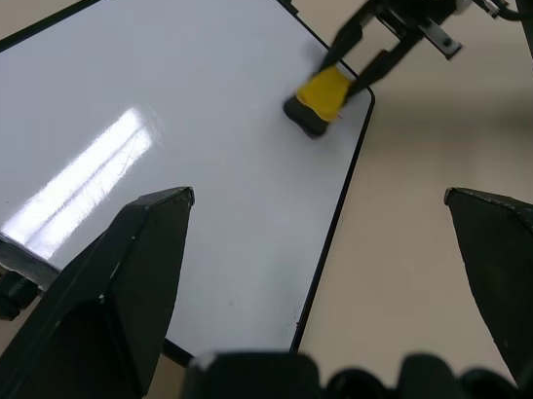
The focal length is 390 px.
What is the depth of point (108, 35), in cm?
20.9
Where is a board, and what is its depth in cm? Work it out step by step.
Location: (173, 107)
Opposite edges: (21, 38), (332, 227)
Size in the image = √((332 - 21)² + (227 - 38)²) = 364 px
Actual size ≈ 19.8 cm
Distance from the camera = focal length × actual size / size in the image = 390 × 19.8 / 364 = 21.2 cm
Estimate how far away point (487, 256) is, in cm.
8.4
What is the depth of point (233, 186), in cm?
21.8
